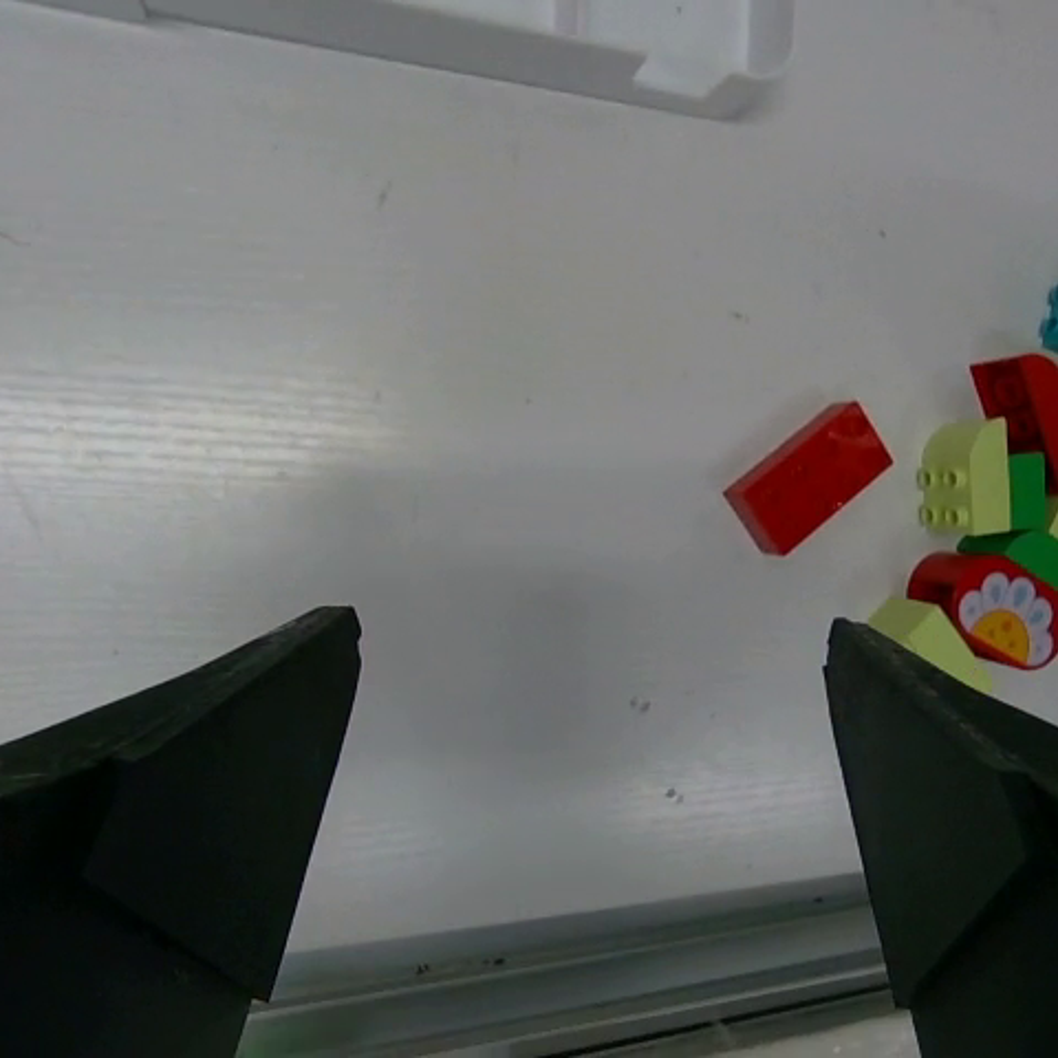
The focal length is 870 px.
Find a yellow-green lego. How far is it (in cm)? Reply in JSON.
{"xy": [962, 474], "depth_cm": 35.4}
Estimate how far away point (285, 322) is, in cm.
29.4
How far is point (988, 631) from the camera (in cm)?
35.8
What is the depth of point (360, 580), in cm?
30.7
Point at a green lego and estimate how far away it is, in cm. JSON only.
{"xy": [1041, 552], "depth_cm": 36.5}
